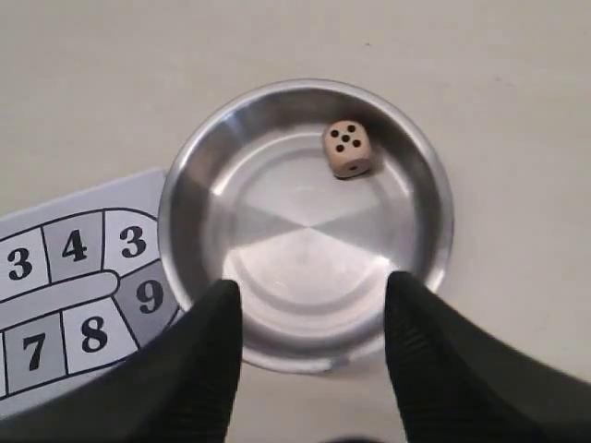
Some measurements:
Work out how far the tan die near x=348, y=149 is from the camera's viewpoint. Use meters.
0.294
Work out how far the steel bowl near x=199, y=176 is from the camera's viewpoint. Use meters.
0.310
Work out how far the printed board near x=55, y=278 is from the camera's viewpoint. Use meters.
0.328
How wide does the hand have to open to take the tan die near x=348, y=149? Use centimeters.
3.0
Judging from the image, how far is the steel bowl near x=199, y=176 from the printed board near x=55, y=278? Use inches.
5.1
